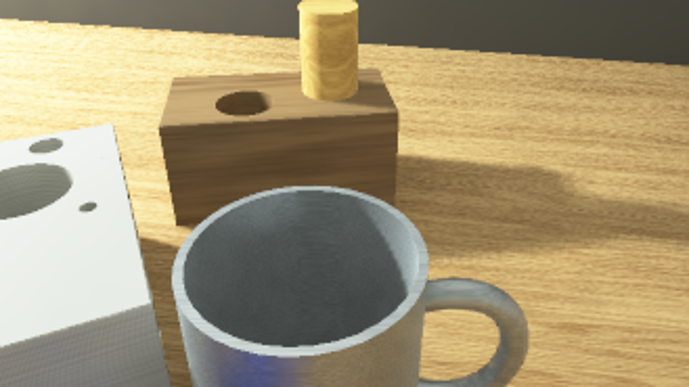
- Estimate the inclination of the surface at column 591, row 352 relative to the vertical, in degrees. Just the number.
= 90
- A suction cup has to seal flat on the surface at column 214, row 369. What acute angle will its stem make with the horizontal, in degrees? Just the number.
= 0
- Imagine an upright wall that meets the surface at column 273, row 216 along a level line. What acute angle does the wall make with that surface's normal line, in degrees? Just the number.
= 90
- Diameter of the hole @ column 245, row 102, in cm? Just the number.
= 3.2
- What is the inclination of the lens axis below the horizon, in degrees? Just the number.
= 34
